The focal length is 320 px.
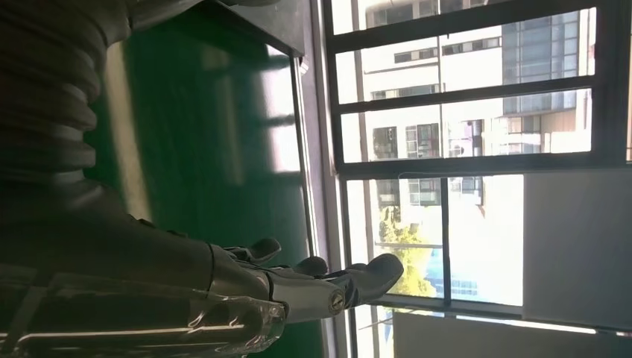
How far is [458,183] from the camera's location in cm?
246.7

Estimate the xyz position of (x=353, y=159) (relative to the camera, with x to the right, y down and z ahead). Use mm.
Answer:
(331, -197, 2743)

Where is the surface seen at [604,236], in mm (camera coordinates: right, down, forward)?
(1682, 311, 1843)

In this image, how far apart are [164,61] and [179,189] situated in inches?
8.06

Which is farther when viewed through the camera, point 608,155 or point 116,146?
point 608,155

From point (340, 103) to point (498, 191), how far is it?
55.11 inches

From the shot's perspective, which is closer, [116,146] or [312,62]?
[116,146]

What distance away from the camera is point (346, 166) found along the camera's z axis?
2756 mm

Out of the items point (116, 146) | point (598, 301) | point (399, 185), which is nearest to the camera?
point (116, 146)

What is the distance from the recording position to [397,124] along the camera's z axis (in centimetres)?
257.2

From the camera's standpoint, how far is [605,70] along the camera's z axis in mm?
1990

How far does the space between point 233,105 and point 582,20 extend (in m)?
2.468

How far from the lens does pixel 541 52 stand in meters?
2.133

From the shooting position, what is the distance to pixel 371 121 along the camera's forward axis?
2649 millimetres

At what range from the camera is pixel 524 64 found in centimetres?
218.1

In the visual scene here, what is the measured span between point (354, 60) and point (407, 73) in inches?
17.57

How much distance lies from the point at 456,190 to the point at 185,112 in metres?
2.350

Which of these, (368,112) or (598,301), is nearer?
(598,301)

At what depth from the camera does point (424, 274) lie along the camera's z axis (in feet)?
8.752

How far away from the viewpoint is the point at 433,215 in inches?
101.44

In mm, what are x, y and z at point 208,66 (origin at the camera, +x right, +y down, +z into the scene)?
(-199, -219, 596)

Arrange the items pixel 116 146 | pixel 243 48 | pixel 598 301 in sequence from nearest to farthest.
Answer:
pixel 116 146 → pixel 243 48 → pixel 598 301

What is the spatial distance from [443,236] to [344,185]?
0.902 meters
